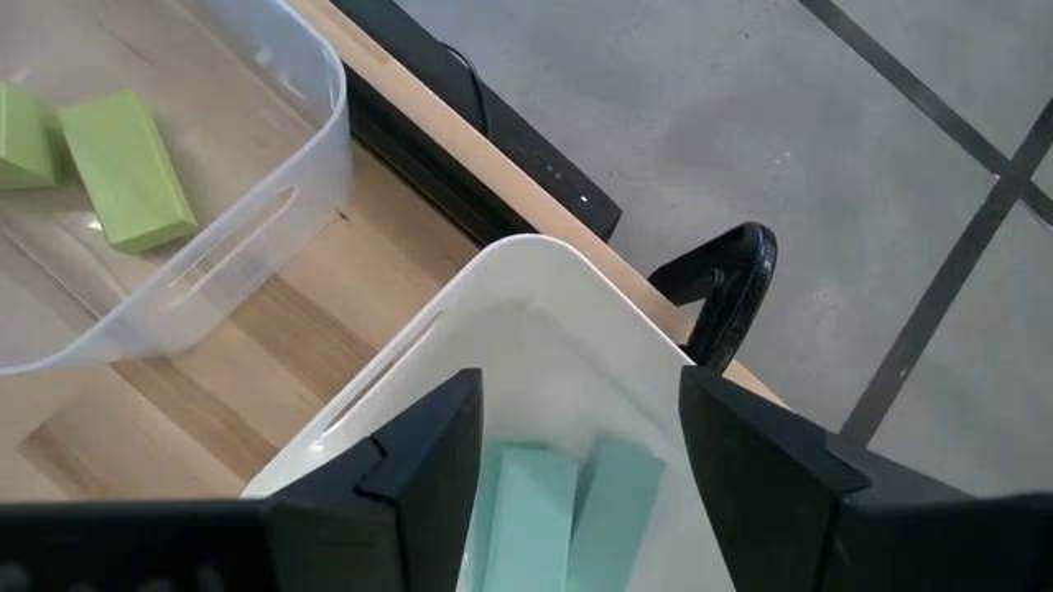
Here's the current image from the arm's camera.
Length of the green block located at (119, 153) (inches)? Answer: 2.6
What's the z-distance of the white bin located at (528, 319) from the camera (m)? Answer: 0.247
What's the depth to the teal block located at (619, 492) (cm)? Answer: 23.3
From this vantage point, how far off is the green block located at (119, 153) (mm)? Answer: 218
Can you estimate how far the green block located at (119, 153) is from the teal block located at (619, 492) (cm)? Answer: 25.5
